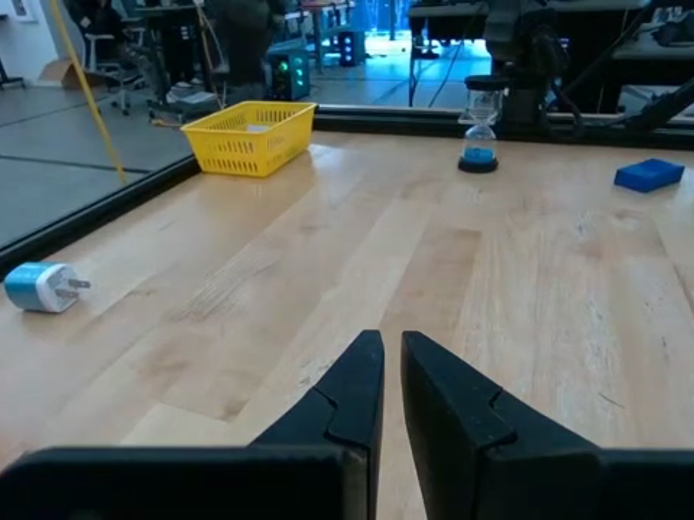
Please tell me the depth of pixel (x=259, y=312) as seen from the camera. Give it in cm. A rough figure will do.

about 31cm

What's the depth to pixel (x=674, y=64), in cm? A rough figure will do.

about 81cm

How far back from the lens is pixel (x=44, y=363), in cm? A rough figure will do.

about 28cm

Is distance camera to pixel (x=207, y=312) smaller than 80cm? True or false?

true

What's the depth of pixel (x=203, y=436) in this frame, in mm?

about 226mm

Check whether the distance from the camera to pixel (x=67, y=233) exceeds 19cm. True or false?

true

